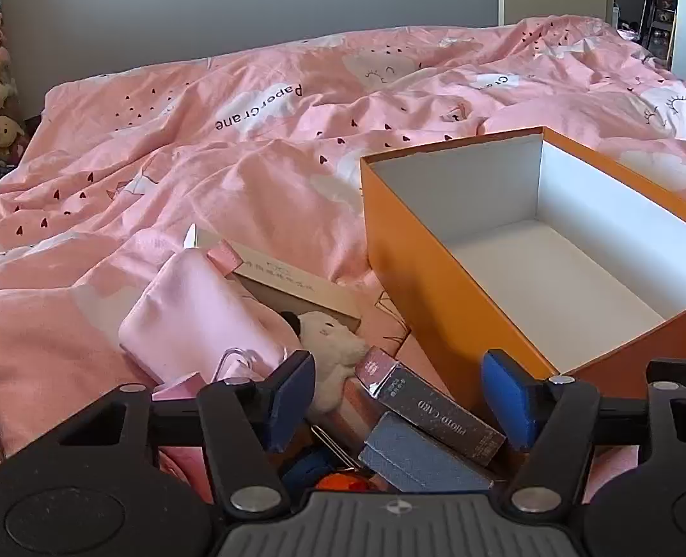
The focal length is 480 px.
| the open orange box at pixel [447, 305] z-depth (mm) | 303 |
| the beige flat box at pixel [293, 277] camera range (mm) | 399 |
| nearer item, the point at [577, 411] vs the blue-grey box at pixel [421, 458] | point at [577, 411] |
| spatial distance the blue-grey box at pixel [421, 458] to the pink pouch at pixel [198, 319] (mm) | 158 |
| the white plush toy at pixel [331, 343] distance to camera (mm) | 319 |
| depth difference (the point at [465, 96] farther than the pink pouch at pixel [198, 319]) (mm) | 567 |
